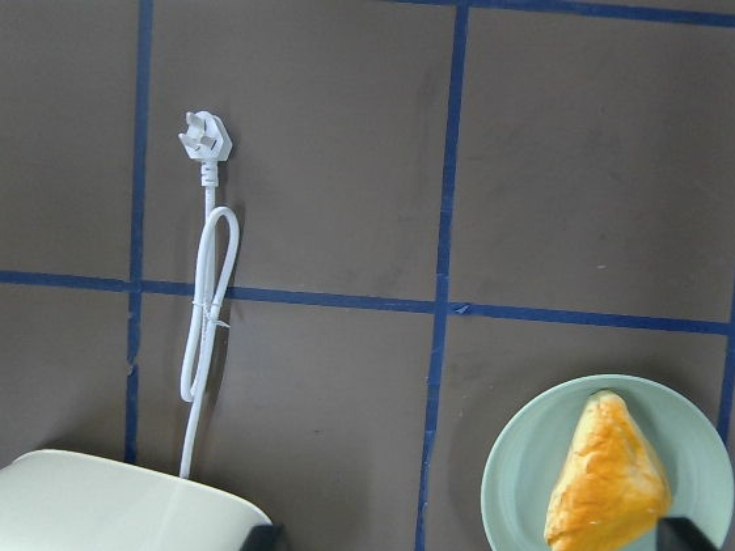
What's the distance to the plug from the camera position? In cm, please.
45.8 cm
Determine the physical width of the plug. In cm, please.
3.6 cm
